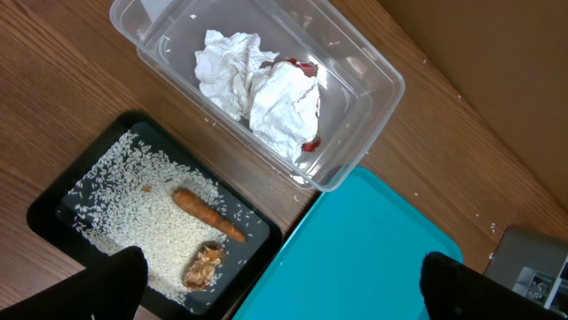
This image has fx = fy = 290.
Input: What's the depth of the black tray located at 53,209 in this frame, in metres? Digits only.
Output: 0.36
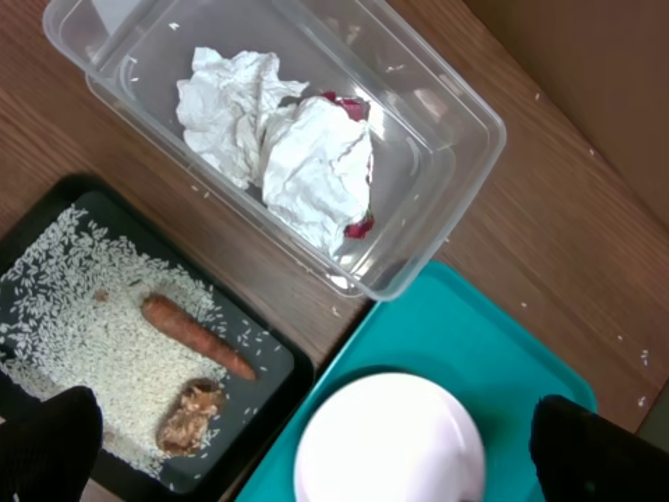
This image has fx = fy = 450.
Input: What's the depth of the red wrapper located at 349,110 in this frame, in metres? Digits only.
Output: 0.40
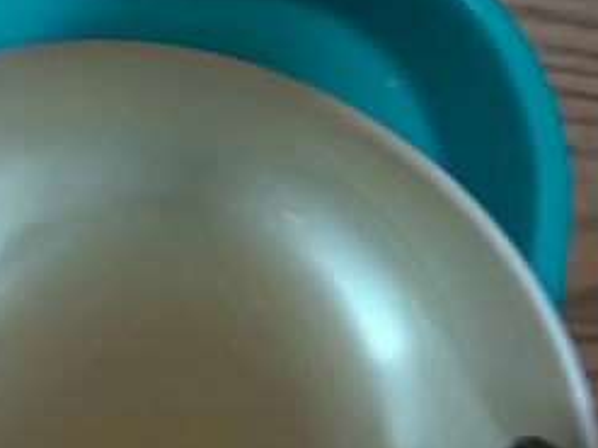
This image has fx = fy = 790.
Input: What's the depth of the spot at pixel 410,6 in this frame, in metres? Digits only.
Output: 0.13
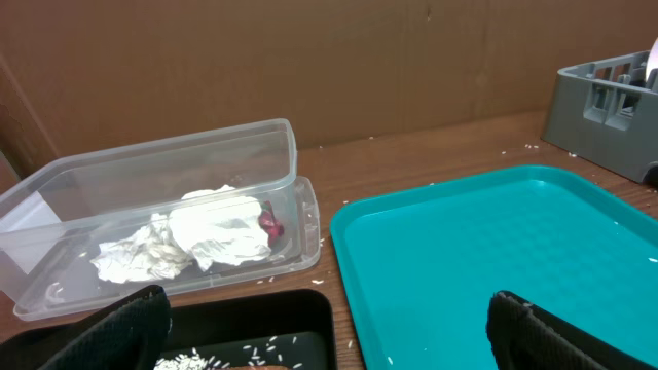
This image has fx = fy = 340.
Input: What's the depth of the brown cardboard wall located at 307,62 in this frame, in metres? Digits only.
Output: 0.55
